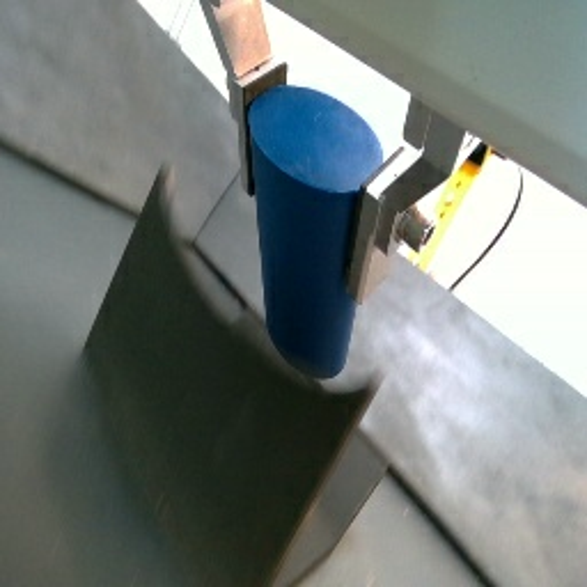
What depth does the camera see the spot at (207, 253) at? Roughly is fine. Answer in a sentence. The distance from the camera to the spot at (207, 253) is 45cm.
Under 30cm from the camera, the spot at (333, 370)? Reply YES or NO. YES
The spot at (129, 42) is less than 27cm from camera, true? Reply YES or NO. NO
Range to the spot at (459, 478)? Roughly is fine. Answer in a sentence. Measured from the camera, the spot at (459, 478) is 30cm away.
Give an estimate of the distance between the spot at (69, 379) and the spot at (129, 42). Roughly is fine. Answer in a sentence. The real-world distance between the spot at (69, 379) and the spot at (129, 42) is approximately 36cm.
